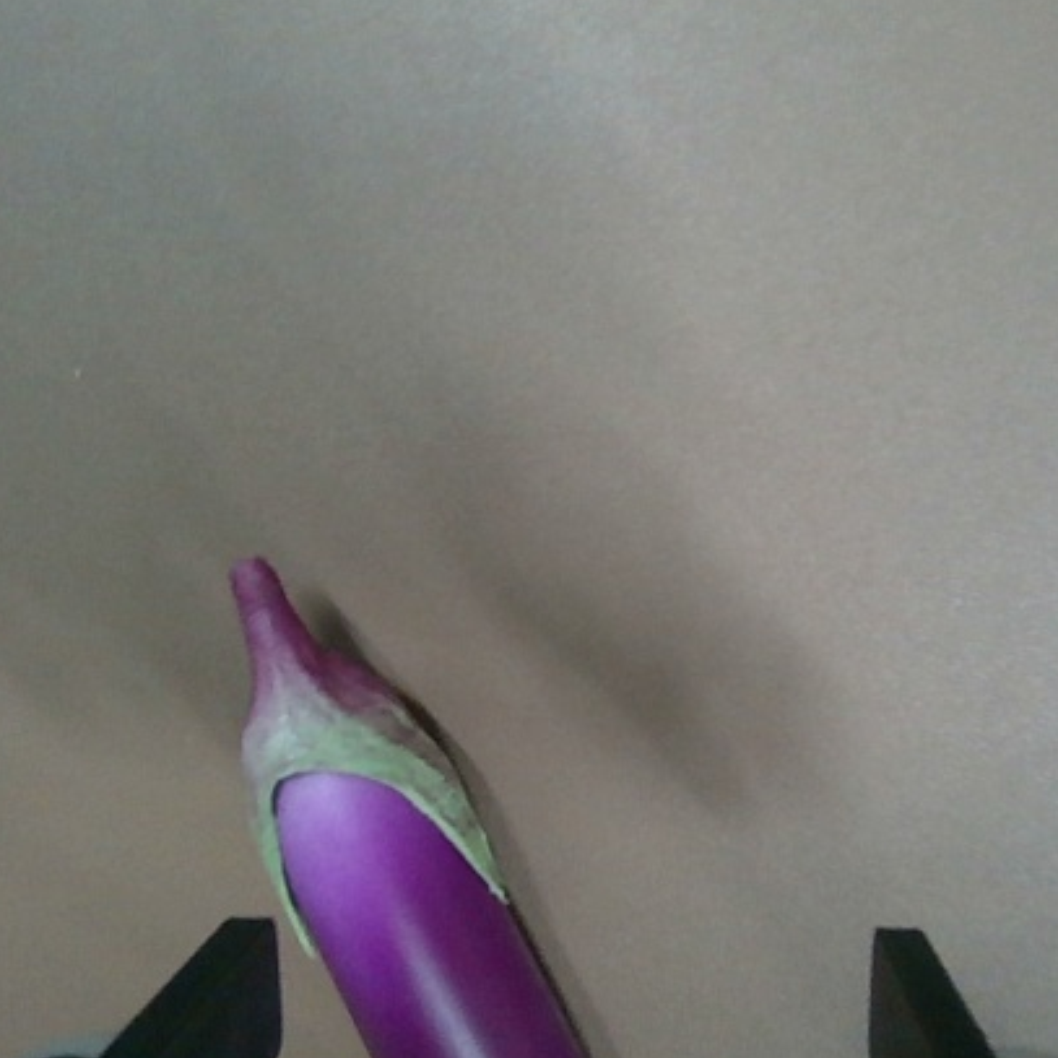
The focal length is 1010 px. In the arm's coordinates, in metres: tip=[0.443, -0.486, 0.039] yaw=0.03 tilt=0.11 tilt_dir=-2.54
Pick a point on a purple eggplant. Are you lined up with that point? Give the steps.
Purple eggplant: pixel (427, 983)
Where the gripper would land: (611, 870)
Offset right in the picture ≈ -0.028 m
Offset up in the picture ≈ -0.005 m
Picture right, in the arm's axes = (cos(yaw), sin(yaw)) = (cos(0.03), sin(0.03)) = (1.000, 0.030)
Picture up, in the arm's axes = (-sin(yaw), cos(yaw)) = (-0.030, 1.000)
Move = offset right × picture right + offset up × picture up = -0.028 × (1.000, 0.030) + (-0.005) × (-0.030, 1.000) = (-0.028, -0.006) m
New position = tip + move = (0.443, -0.486) + (-0.028, -0.006) = (0.415, -0.492) m
Distance to move = √((-0.028)² + (-0.006)²) = 0.029 m
Lined up (within 0.02 m)? 0.029 ≥ 0.02, so no
